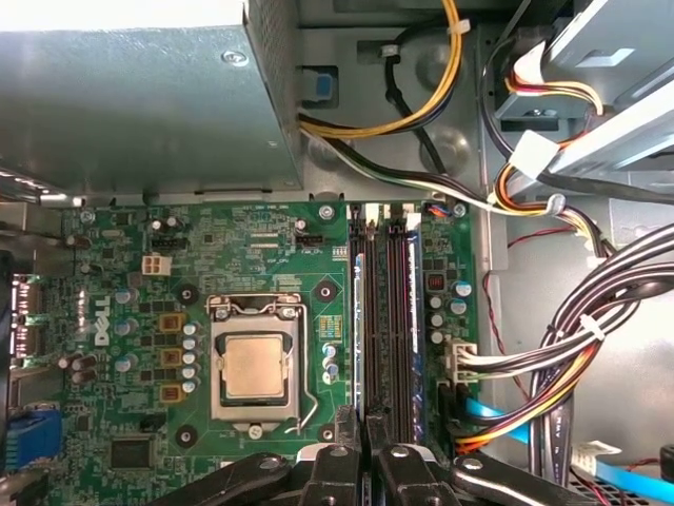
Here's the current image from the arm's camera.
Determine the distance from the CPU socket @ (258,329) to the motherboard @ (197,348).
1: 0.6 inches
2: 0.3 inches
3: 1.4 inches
3: 1.4 inches

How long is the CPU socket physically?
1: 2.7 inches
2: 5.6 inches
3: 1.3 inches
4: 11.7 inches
1: 2.7 inches

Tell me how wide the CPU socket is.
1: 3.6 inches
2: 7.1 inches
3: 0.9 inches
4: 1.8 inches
4: 1.8 inches

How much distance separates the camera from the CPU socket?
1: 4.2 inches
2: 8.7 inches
2: 8.7 inches

